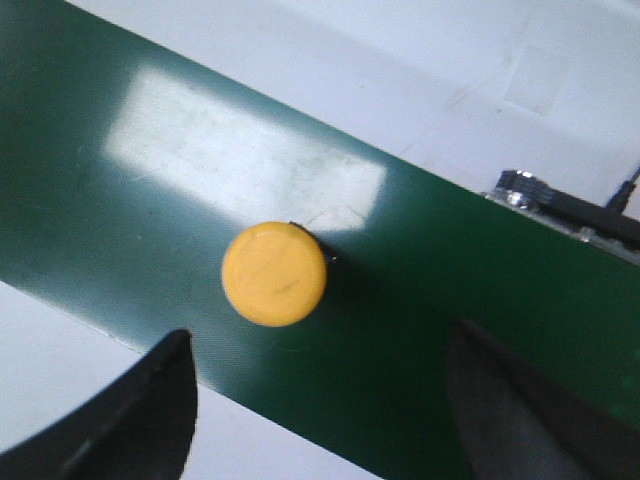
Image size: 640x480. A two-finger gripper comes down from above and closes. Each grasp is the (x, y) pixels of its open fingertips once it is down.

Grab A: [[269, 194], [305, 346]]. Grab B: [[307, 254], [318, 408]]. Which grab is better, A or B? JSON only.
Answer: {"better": "A", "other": "finger_hits_object"}

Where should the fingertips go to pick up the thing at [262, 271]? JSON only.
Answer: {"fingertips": [[264, 198], [303, 344]]}

